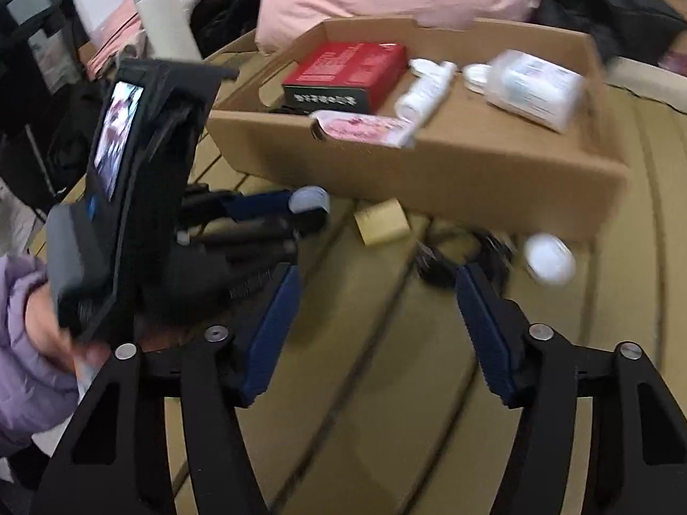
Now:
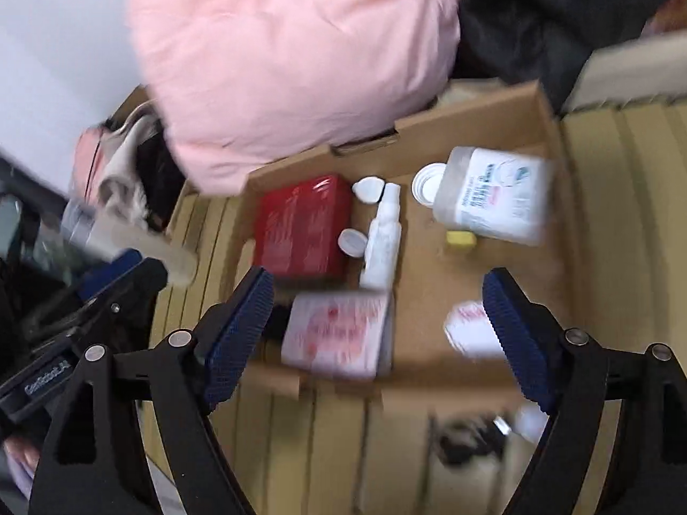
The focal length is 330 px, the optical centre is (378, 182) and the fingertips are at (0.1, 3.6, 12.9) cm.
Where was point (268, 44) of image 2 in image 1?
out of view
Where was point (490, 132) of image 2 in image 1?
[542, 53]
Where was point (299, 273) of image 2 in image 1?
[342, 83]
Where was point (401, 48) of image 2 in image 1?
out of view
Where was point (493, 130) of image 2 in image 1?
[544, 52]
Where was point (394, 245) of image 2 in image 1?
[439, 93]
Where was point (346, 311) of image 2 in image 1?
[370, 122]
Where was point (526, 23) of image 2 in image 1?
[583, 21]
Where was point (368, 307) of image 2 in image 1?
[395, 123]
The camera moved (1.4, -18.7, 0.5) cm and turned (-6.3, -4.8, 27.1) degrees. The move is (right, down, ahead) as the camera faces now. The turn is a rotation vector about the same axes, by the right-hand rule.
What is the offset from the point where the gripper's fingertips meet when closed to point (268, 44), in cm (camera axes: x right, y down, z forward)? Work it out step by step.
In image 1: out of view, so can't triangulate
Estimated depth ≈ 25.7 cm
Right of the camera ≈ -9.6 cm
Down from the camera ≈ -12.0 cm
From the fingertips = (right, down, depth) - fingertips = (-9.6, -12.0, 25.7) - (0.1, 3.6, 12.9) = (-9.7, -15.6, 12.8) cm
If I closed now, would that point be between the fingertips? no
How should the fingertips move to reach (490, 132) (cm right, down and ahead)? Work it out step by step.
In image 1: (542, 53)
Lens distortion: too large to triangulate
Estimated depth ≈ 24.8 cm
Right of the camera ≈ 8.9 cm
Down from the camera ≈ -4.0 cm
From the fingertips = (right, down, depth) - fingertips = (8.9, -4.0, 24.8) - (0.1, 3.6, 12.9) = (8.8, -7.6, 11.9) cm
If I closed now, would that point be between the fingertips? no
